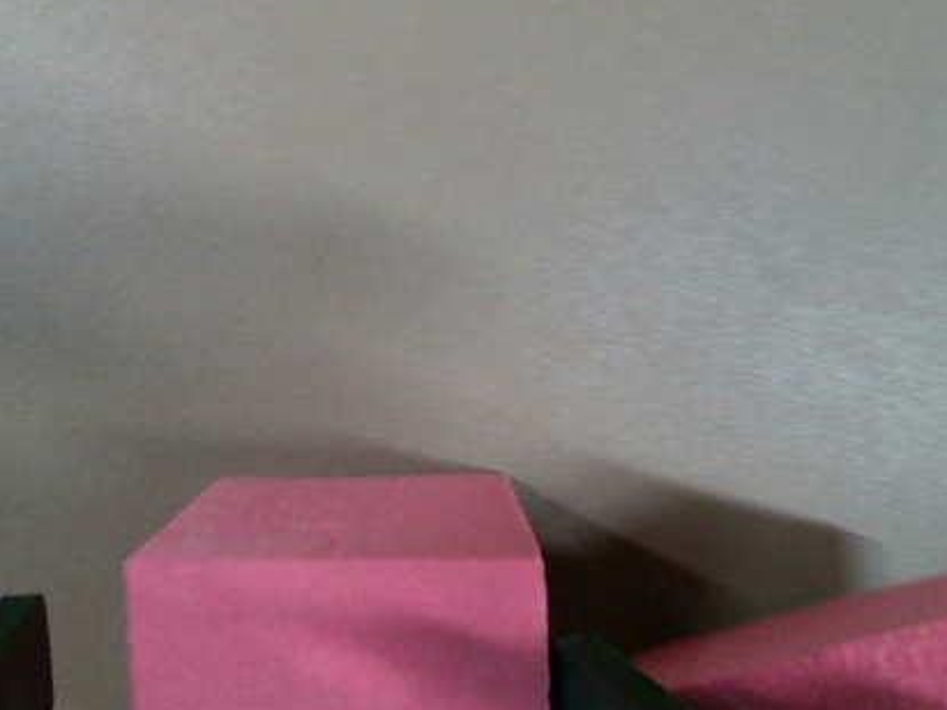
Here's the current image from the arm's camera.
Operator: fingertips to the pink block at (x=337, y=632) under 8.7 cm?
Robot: yes
